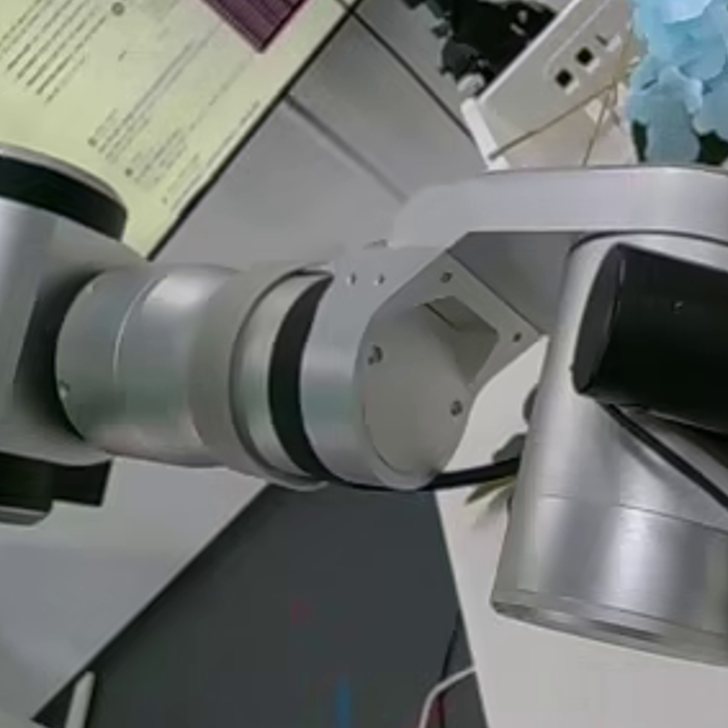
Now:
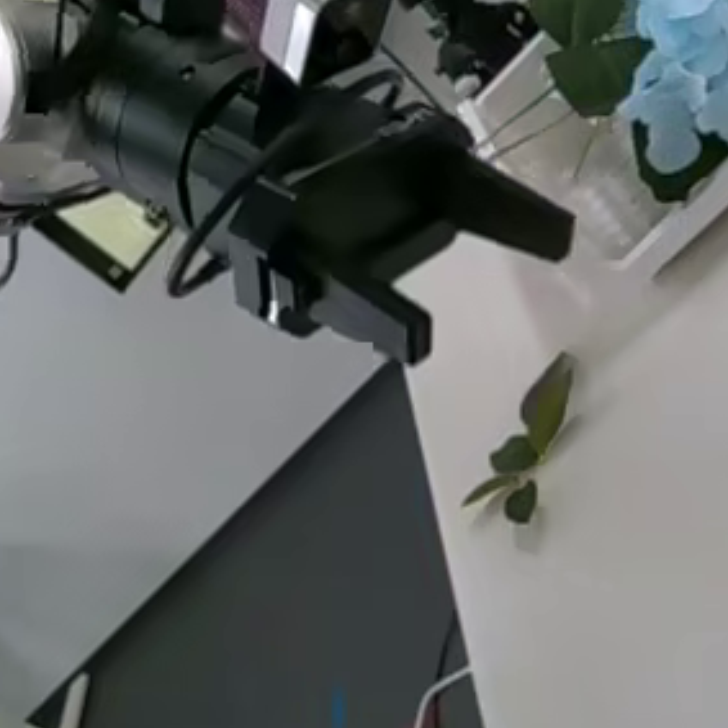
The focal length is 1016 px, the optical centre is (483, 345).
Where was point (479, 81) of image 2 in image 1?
[482, 79]
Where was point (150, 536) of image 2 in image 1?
[155, 535]
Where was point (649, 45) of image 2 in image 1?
[645, 47]
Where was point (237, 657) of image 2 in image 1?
[243, 656]
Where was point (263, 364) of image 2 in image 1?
hidden
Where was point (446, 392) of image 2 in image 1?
hidden
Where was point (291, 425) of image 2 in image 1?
hidden
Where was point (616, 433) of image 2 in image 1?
hidden
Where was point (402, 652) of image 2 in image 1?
[407, 651]
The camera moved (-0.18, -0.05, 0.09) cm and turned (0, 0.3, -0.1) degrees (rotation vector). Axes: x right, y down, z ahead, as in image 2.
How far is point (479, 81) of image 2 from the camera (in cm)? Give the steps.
In image 1: (482, 79)
Lens distortion: small
Without the rotation = (482, 79) rotated by (0, -0.3, 0.1) degrees = (477, 79)
Disparity in x = 477 − 479 = -2 px, too small to triangulate
Estimated depth ≈ 112.2 cm
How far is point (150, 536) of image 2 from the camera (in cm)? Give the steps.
In image 1: (155, 535)
Lens distortion: small
Without the rotation = (155, 535) rotated by (0, -0.3, 0.1) degrees = (149, 535)
Disparity in x = 149 − 150 = -1 px, too small to triangulate
Estimated depth ≈ 295.2 cm
